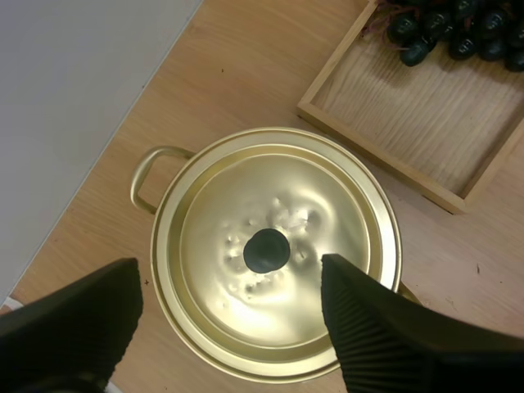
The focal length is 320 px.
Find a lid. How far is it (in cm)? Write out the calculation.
Position in the image: (311, 269)
Edges: (193, 351), (349, 152)
Size in the image = √((349 − 193)² + (351 − 152)²) = 253 px
Real size ≈ 17.1 cm
Distance from the camera = focal length × real size / size in the image = 320 × 17.1 / 253 = 21.6 cm
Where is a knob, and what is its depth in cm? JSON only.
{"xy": [267, 250], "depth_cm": 19.1}
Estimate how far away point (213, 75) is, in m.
0.310
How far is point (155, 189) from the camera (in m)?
0.311
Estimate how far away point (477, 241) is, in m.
0.263
